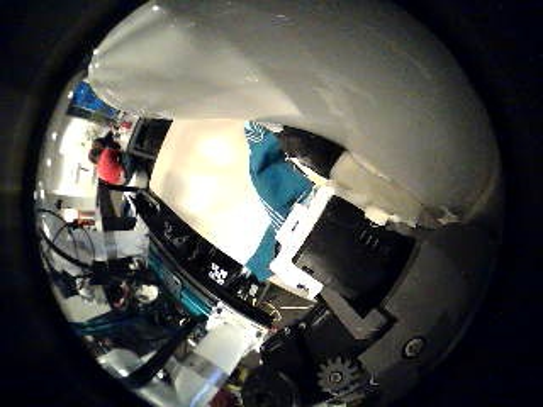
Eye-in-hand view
<question>Need depth of the spot at <262, 223> from the camera. I need it in cm. A rough figure will do.</question>
<answer>29 cm</answer>
<question>Quick one: the spot at <184, 234> or the spot at <241, 202>, which is farther out from the camera?</question>
<answer>The spot at <184, 234></answer>
<question>The spot at <277, 306> and the spot at <236, 223>: which of them is farther from the lens?</question>
<answer>The spot at <277, 306></answer>
<question>From this vantage point, how far off is the spot at <272, 290>? I need it in cm. A rough figure will do.</question>
<answer>95 cm</answer>
<question>Estimate the distance between the camera and the spot at <177, 258>. I need it in cm. A rough figure will do.</question>
<answer>31 cm</answer>
<question>How far does the spot at <184, 234> sit from the spot at <236, 223>? I need it in cm. A rough figure will do.</question>
<answer>30 cm</answer>
<question>How far is the spot at <241, 202> from the spot at <262, 223>? I need it in cm. A rough figure will do.</question>
<answer>7 cm</answer>
